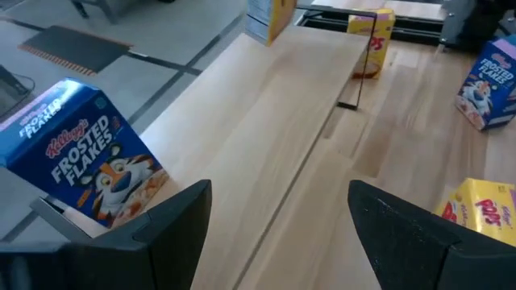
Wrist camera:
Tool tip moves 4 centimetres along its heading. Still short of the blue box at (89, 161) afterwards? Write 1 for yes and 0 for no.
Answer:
1
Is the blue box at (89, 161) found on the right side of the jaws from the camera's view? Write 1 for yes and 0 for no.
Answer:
0
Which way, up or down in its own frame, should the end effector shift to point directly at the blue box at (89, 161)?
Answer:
down
